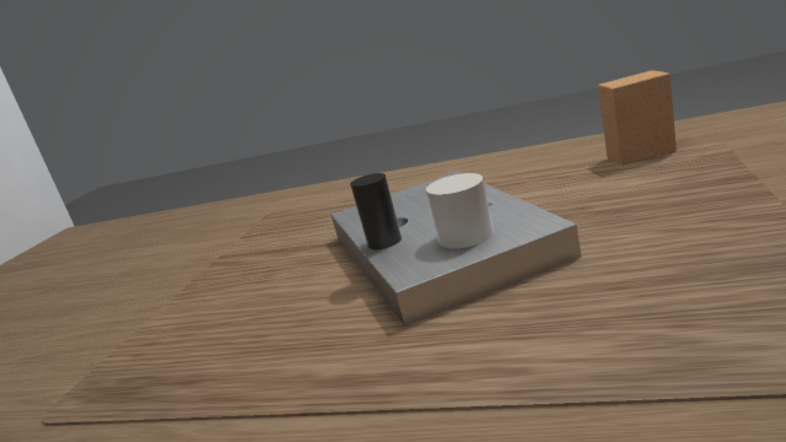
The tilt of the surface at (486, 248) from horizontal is 1°.
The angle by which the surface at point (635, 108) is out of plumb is 0°.
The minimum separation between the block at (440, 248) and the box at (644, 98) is 5 inches.
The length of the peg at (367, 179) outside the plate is 2 inches.
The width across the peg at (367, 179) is 1 inch.
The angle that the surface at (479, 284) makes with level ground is 90°.
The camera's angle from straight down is 70°.
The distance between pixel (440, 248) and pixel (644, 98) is 9 inches.
